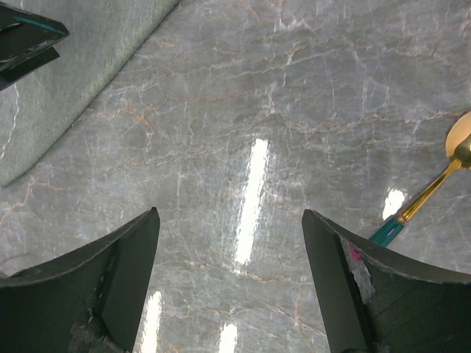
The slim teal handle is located six inches from the end effector's fingertips.
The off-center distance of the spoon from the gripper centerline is six inches right.
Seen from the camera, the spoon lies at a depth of eight inches.
